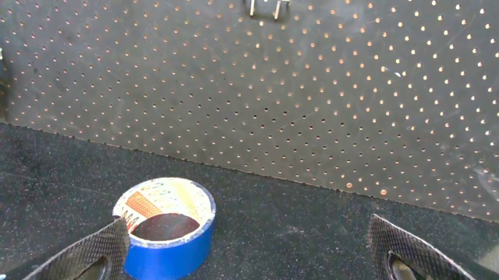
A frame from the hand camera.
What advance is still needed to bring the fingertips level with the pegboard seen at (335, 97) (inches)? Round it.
That'd be 9 inches.

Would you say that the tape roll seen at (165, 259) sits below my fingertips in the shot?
Yes.

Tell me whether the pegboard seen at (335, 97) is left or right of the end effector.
Looks like right.

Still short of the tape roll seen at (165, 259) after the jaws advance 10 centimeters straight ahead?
no

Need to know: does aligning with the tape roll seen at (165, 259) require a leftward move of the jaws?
yes

